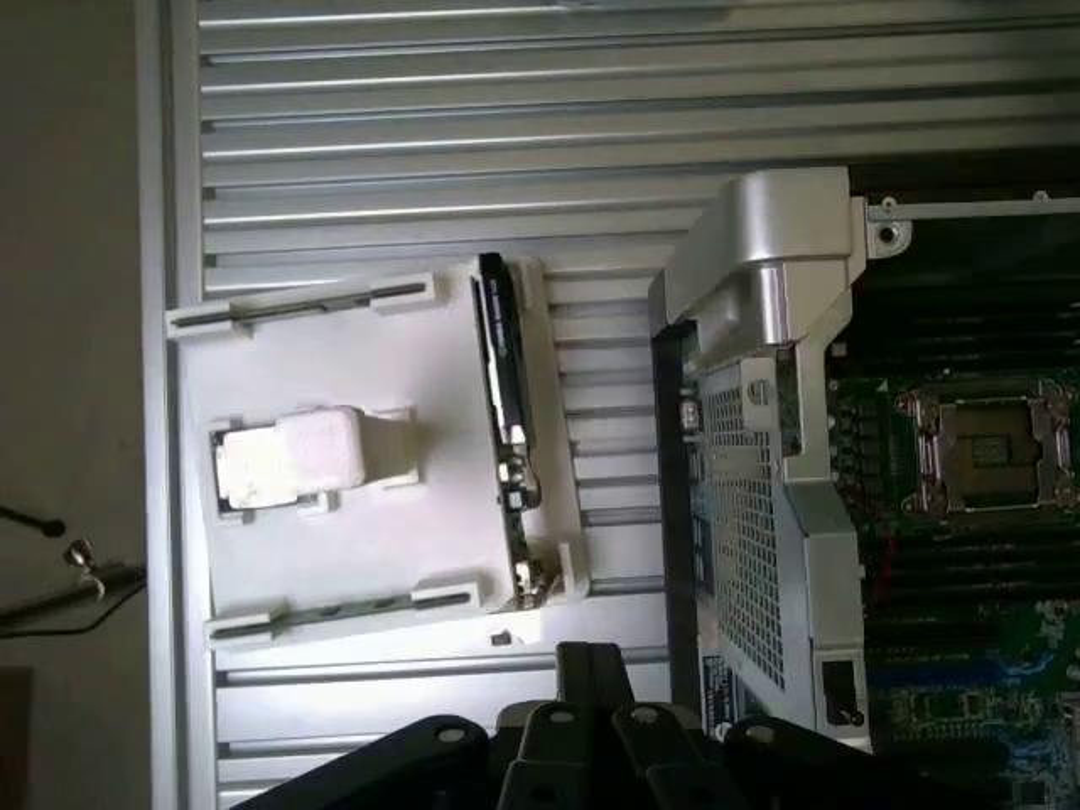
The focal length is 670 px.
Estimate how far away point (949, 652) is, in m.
0.356
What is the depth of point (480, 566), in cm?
36.5
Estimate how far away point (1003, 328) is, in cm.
36.5
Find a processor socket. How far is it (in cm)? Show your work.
Position in the image: (996, 451)
Edge pixels: (918, 454), (1068, 443)
Size in pixels = sqrt((1068 - 918)**2 + (454 - 443)**2) = 150 px
Physical size ~ 8.3 cm
Distance from the camera = focal length * physical size / size in pixels = 670 * 8.3 / 150 = 37.1 cm
